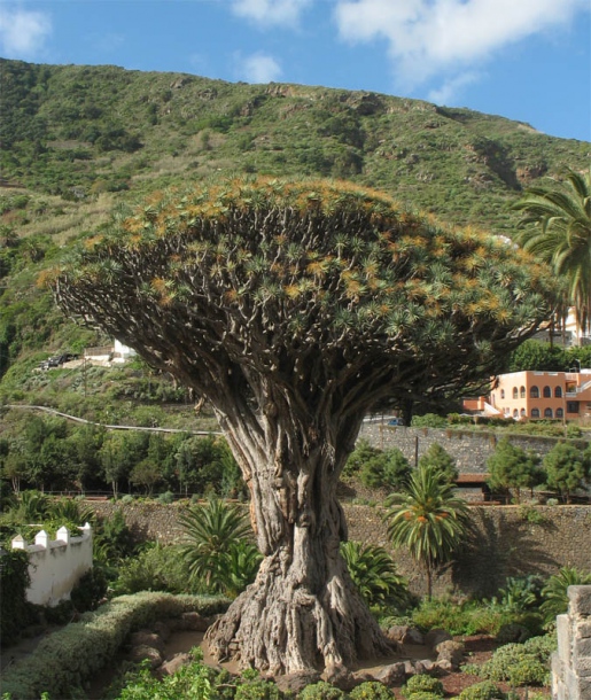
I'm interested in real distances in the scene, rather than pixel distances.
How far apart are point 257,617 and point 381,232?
6632 millimetres

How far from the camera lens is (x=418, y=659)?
15.1 m

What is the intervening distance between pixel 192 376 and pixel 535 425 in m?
21.6

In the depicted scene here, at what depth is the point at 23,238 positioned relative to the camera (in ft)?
226

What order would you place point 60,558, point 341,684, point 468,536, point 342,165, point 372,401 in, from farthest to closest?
point 342,165
point 468,536
point 60,558
point 372,401
point 341,684

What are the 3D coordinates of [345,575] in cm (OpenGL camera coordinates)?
(86, -382, -1503)

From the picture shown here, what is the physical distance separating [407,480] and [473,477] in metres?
2.75

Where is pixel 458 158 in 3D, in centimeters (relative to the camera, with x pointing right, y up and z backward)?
(1344, 1576, -7319)

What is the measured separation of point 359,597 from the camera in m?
15.2

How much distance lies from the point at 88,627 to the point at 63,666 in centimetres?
173

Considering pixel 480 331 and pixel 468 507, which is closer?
pixel 480 331

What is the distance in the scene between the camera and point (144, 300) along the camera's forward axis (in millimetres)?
14547

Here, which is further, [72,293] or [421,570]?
[421,570]

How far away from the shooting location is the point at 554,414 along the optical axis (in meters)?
41.3

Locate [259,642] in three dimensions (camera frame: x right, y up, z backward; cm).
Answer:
(-56, -463, -1406)

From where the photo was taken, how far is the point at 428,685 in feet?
42.0

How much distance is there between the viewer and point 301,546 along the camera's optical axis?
14.7m

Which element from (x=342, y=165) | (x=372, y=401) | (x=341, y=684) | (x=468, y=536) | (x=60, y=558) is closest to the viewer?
(x=341, y=684)

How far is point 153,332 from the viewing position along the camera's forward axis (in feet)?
48.8

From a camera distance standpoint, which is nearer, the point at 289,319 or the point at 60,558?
the point at 289,319

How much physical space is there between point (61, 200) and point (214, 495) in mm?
54857

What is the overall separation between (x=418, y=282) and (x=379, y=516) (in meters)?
13.1

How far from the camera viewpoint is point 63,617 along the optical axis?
1659 cm
